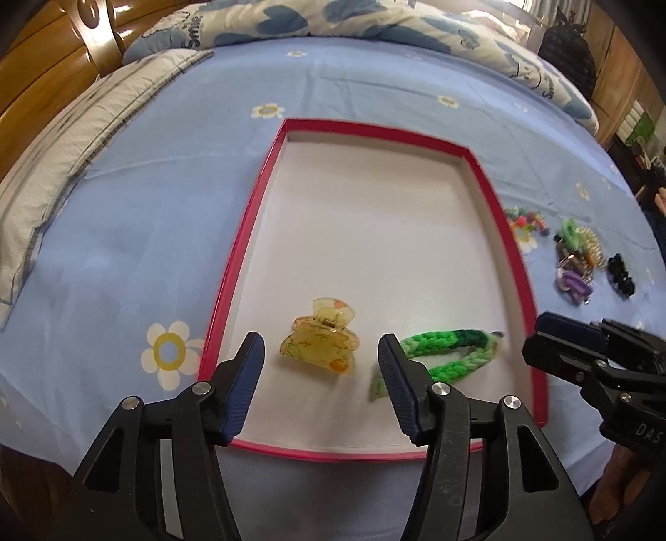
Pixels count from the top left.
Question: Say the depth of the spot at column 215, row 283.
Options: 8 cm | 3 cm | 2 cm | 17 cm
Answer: 17 cm

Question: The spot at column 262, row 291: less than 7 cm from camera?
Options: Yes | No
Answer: No

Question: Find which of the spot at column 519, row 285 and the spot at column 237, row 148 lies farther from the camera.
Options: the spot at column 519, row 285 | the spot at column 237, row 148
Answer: the spot at column 237, row 148

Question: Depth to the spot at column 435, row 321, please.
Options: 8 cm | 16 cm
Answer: 16 cm

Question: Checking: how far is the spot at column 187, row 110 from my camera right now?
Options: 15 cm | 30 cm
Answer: 30 cm

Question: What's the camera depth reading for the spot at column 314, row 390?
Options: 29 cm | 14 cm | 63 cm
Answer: 14 cm

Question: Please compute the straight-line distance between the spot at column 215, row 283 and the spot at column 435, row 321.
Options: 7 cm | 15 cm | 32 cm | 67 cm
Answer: 15 cm

